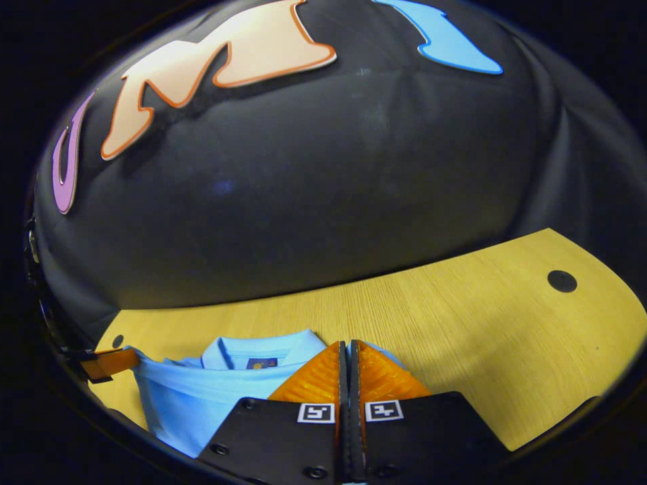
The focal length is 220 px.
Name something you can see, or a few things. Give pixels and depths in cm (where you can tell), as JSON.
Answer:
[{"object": "table", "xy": [488, 350], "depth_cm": 14.6}, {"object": "shirt", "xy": [212, 391]}]

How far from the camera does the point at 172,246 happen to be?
0.859 feet

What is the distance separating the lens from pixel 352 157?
0.223 m

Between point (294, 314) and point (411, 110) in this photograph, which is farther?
point (294, 314)

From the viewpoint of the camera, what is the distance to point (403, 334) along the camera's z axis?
20.9cm

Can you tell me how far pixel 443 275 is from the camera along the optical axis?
0.277 metres

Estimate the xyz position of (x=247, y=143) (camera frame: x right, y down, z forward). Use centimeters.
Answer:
(-8.8, -12.4, 20.5)

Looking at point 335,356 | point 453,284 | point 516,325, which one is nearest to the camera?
point 335,356

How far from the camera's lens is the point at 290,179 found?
23.2 centimetres

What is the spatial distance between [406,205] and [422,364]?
213 mm

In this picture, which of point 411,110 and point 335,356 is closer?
point 335,356

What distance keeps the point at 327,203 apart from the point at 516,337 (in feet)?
0.941

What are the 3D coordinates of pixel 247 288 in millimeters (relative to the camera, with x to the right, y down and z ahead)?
(-118, 79, 311)

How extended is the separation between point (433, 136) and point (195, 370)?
45.1 cm

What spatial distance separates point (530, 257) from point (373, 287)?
282mm

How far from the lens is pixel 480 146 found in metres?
0.214

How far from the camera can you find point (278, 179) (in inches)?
9.06

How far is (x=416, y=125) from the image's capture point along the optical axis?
204mm
